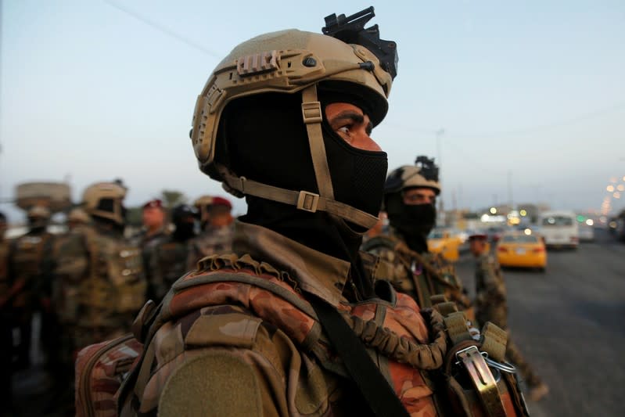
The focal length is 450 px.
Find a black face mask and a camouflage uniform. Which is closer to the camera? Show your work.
Black face mask: pixel (292, 167), depth ~ 65.9 cm
Camouflage uniform: pixel (270, 337), depth ~ 51.9 cm
Compare the depths: 51.9 < 65.9
Answer: camouflage uniform
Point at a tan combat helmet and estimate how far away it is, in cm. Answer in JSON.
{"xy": [294, 77], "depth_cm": 63.9}
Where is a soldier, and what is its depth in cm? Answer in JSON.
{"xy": [290, 246], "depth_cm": 64.1}
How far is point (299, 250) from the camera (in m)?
0.641
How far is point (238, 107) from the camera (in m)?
0.698
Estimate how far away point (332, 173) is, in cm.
65.7
